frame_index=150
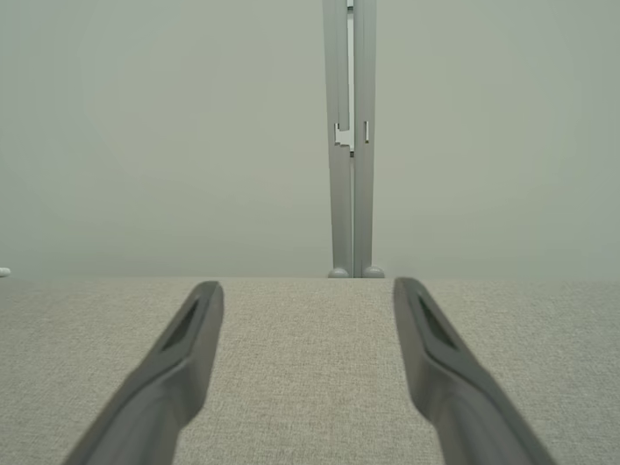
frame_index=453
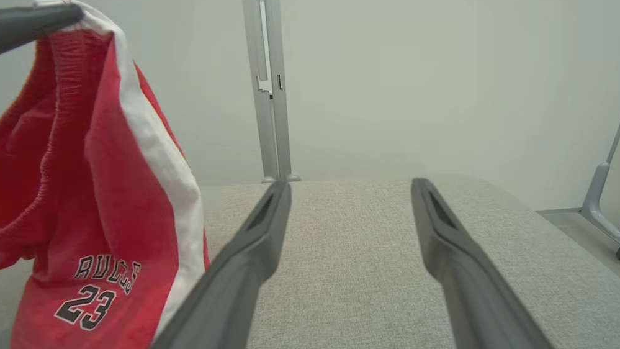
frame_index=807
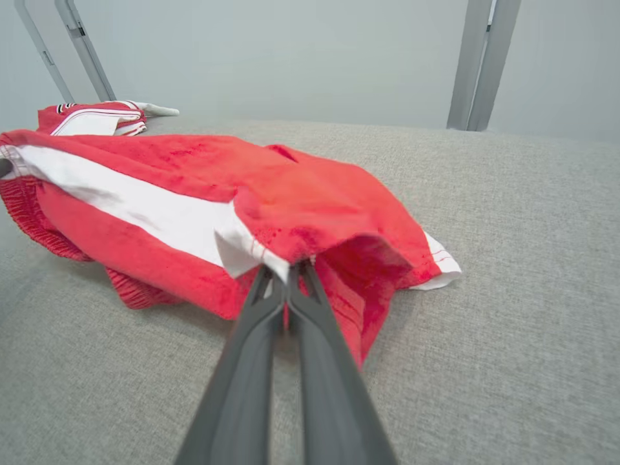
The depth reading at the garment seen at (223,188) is 180 mm.
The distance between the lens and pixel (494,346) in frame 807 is 172 mm.
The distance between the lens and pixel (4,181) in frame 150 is 833 mm.
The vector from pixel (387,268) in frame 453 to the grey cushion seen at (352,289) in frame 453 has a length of 46 mm.
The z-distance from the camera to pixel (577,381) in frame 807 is 158 mm.
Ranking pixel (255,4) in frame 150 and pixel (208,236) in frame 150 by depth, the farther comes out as pixel (208,236) in frame 150.
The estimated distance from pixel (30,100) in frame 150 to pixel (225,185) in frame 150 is 385 mm.
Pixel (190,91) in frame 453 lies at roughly 742 mm from the camera.
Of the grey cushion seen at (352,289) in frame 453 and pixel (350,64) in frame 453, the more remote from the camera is pixel (350,64) in frame 453.
